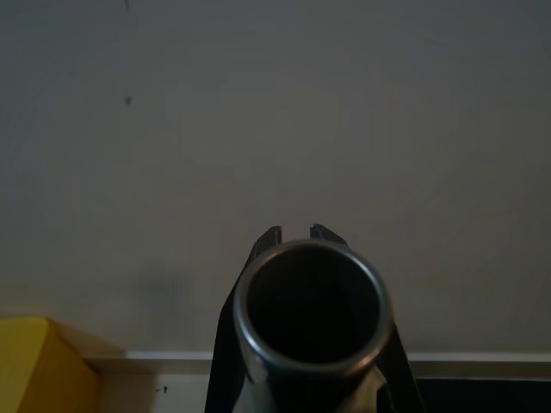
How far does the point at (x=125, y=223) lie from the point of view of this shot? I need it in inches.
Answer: 18 inches.
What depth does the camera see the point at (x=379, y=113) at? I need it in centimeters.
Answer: 33 centimeters.
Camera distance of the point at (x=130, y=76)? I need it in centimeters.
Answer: 32 centimeters.
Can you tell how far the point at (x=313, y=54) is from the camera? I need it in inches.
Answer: 12 inches.
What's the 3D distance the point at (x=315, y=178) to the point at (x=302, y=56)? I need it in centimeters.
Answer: 13 centimeters.
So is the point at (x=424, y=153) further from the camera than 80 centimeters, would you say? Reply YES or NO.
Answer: NO.
